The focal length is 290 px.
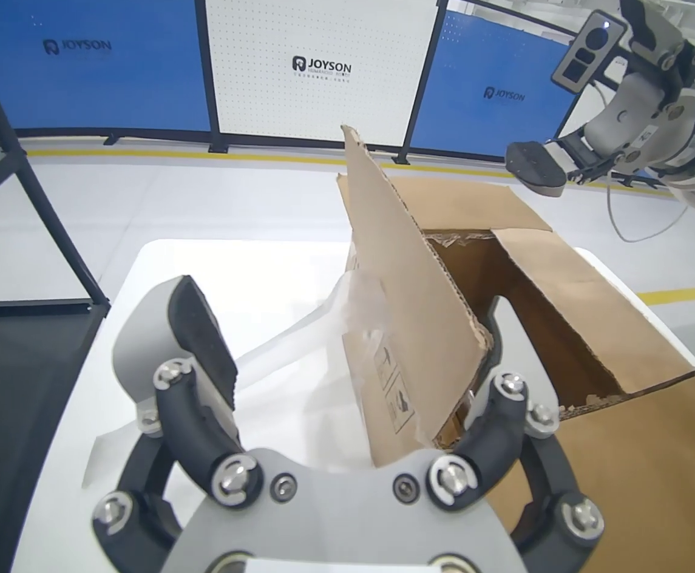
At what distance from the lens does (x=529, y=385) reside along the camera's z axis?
86mm

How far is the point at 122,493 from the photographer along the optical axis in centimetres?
6.2

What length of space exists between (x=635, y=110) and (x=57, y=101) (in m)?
2.798

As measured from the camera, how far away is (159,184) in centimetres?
170.8

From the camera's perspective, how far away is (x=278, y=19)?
1668 millimetres

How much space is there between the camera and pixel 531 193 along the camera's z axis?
2.458 meters

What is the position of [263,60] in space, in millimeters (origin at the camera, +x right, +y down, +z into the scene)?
(-551, -1468, 1808)

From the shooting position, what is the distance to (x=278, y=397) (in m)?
0.351

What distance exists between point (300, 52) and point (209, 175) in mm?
994

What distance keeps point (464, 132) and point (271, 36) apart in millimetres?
1634

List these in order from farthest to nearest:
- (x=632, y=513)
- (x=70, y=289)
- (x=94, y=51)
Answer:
(x=94, y=51) → (x=70, y=289) → (x=632, y=513)

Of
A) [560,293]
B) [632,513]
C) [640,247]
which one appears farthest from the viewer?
[640,247]

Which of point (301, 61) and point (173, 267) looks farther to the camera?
point (301, 61)

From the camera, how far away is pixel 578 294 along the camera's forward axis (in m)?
0.311

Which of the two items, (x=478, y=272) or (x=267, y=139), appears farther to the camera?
(x=267, y=139)

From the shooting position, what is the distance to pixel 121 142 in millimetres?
2018

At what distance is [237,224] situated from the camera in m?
1.548

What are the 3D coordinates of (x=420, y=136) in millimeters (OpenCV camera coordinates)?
(598, -1239, 2356)

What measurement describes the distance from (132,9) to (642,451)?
2.567 metres

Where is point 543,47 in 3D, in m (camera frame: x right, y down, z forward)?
(1.443, -1.771, 1.978)

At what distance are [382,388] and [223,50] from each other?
2.299 meters

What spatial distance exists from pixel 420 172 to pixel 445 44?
86.5 centimetres
